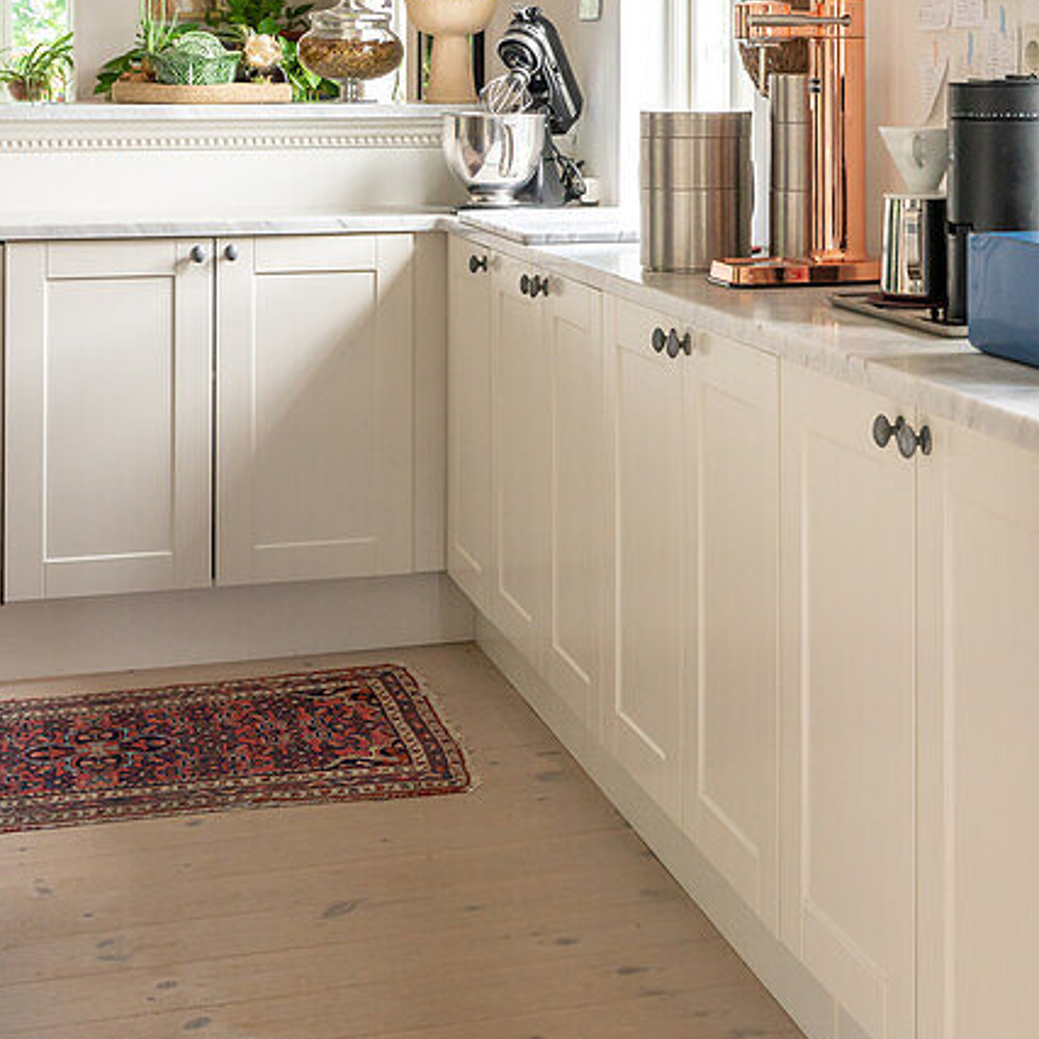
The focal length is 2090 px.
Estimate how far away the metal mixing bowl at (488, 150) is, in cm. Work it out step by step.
Edges: (442, 144), (546, 144)
Physical size ≈ 22.7 cm
Apparent size = 546 - 442 = 104 px
Depth = focal length · physical size / apparent size = 2090 · 22.7 / 104 = 456.2 cm
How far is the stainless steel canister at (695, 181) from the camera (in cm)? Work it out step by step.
Edges: (694, 110), (694, 273)
Physical size ≈ 26.1 cm
Apparent size = 273 - 110 = 163 px
Depth = focal length · physical size / apparent size = 2090 · 26.1 / 163 = 334.7 cm
